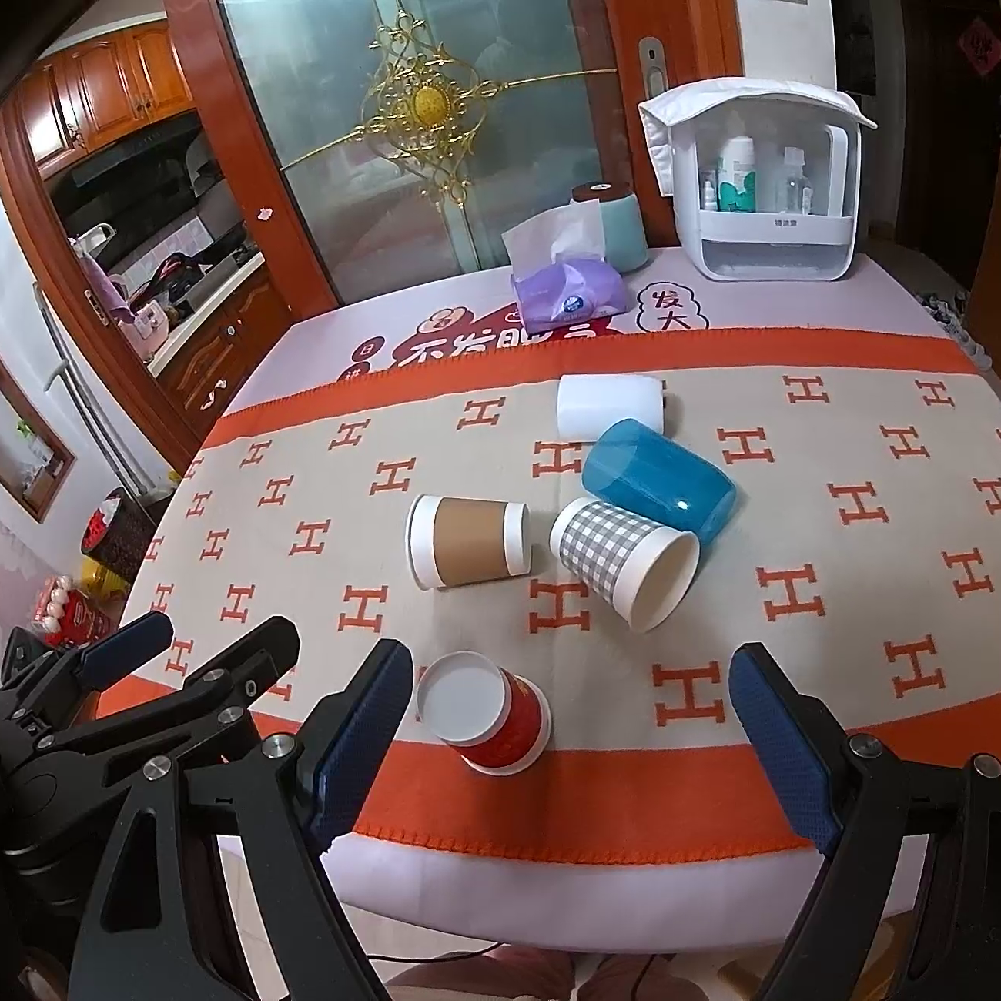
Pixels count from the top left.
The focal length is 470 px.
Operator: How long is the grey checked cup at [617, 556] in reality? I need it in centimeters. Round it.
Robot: 11 cm.
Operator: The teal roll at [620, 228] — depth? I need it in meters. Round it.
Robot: 0.58 m.
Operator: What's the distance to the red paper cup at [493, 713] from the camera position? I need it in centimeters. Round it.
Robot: 24 cm.
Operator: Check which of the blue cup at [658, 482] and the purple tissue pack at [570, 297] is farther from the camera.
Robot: The purple tissue pack.
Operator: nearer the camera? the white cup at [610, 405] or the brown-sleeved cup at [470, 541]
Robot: The brown-sleeved cup.
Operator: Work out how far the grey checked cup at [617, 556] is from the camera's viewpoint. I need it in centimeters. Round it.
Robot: 30 cm.
